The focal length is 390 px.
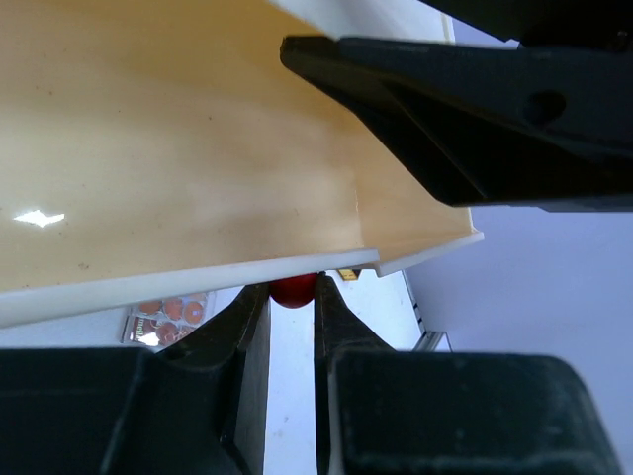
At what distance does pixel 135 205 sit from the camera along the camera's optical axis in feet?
0.470

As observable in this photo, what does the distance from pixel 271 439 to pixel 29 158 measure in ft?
0.366

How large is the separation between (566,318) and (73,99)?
0.702 meters

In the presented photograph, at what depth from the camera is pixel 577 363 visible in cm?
62.3

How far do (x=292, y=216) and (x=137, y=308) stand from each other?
0.551ft

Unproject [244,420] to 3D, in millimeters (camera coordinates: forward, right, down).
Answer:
(61, -10, 28)

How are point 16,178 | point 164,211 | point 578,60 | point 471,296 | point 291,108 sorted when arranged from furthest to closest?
1. point 471,296
2. point 291,108
3. point 164,211
4. point 16,178
5. point 578,60

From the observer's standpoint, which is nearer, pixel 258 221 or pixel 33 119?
pixel 33 119

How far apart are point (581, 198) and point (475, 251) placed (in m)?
0.588

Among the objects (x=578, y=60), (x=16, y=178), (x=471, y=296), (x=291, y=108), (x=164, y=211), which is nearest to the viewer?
(x=578, y=60)

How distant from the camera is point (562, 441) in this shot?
0.099ft

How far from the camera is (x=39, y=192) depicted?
0.121 metres

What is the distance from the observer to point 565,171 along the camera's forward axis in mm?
94

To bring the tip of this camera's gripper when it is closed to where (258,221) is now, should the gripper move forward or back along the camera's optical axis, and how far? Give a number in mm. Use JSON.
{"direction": "forward", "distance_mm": 34}

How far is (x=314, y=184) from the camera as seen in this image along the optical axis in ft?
0.703

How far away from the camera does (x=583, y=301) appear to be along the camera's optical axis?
58.3 centimetres

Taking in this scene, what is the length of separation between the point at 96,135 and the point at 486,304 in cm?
67.1

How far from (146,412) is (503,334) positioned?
0.749 m

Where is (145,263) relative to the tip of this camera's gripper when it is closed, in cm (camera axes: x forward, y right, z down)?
(-0.8, -5.4, -0.9)

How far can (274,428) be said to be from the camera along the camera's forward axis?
0.320 ft

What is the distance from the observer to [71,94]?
13.2cm

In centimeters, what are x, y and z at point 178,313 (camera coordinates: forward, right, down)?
(32.2, -10.9, 6.0)

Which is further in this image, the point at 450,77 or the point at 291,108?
the point at 291,108

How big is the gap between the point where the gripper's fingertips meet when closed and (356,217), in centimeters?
9.6

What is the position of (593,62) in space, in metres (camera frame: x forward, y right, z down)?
(0.075, 0.055, -0.035)

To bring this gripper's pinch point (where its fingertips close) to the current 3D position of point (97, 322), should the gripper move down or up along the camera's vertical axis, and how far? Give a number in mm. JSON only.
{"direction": "down", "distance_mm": 41}

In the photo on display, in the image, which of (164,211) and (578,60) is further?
(164,211)
